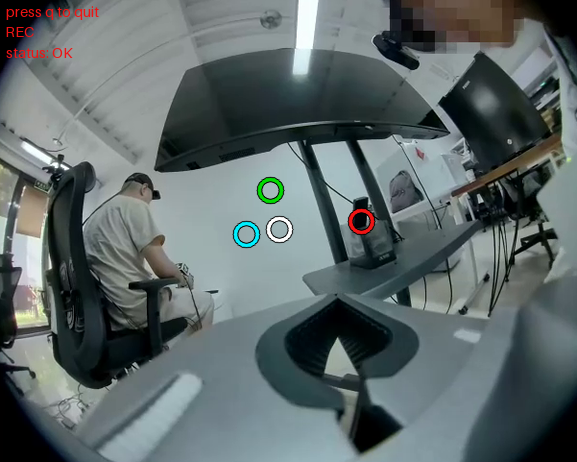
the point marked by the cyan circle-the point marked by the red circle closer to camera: point marked by the red circle
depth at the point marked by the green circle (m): 1.45
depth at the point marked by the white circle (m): 1.38
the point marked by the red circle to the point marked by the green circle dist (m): 1.28
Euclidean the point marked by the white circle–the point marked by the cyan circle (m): 0.33
